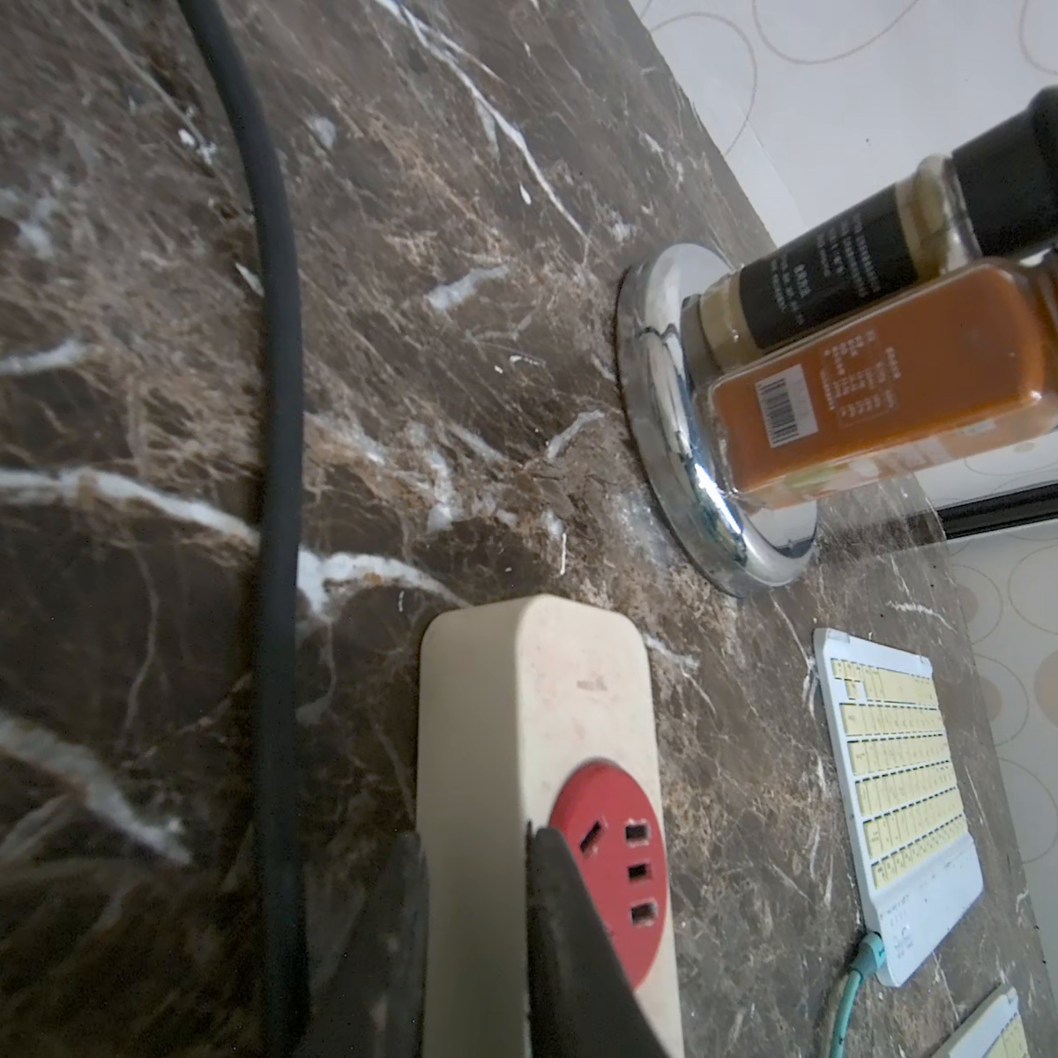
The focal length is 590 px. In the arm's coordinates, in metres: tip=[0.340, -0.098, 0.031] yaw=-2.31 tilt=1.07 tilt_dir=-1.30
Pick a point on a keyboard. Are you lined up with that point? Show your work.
Keyboard: pixel (921, 875)
Spot straight below the gripper: (381, 850)
Gap right in the image ~ 0.355 m
Gap up in the image ~ -0.038 m
Image right, in the arm's axes = (cos(yaw), sin(yaw)) = (cos(-2.31), sin(-2.31)) = (-0.674, -0.739)
Image up, in the arm's axes = (-sin(yaw), cos(yaw)) = (0.739, -0.674)
Move = gap right * image right + gap up * image up = 0.355 * (-0.674, -0.739) + (-0.038) * (0.739, -0.674) = (-0.267, -0.237) m
Goal = tip + move = (0.340, -0.098) + (-0.267, -0.237) = (0.073, -0.335) m
Length of the move = sqrt((-0.267)**2 + (-0.237)**2) = 0.357 m
Lined up (within 0.02 m)? 0.357 >= 0.02, so no
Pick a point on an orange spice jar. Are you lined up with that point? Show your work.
Orange spice jar: pixel (945, 376)
Spot straight below the gripper: (381, 850)
Gap right in the image ~ 0.117 m
Gap up in the image ~ 0.108 m
Image right, in the arm's axes = (cos(yaw), sin(yaw)) = (cos(-2.31), sin(-2.31)) = (-0.674, -0.739)
Image up, in the arm's axes = (-sin(yaw), cos(yaw)) = (0.739, -0.674)
Move = gap right * image right + gap up * image up = 0.117 * (-0.674, -0.739) + 0.108 * (0.739, -0.674) = (0.001, -0.159) m
Goal = tip + move = (0.340, -0.098) + (0.001, -0.159) = (0.341, -0.257) m
Length of the move = sqrt(0.001**2 + (-0.159)**2) = 0.159 m
Lined up (within 0.02 m)? 0.159 >= 0.02, so no
